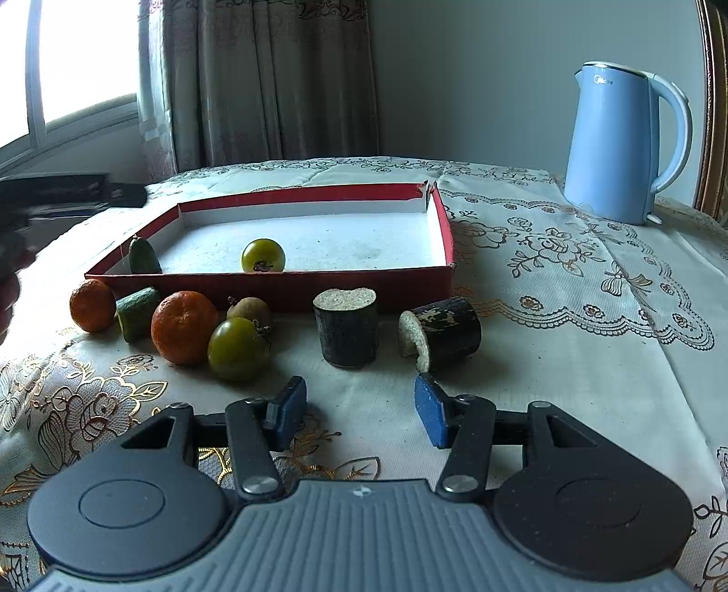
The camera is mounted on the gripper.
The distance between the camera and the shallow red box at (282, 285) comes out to 21 cm.
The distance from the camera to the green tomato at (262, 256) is 25 cm.
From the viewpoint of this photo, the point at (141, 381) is 17 cm away.
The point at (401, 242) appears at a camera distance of 31 cm.
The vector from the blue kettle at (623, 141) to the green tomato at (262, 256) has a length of 47 cm.
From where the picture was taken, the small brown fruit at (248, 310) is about 20 cm away.
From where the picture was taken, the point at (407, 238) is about 31 cm away.
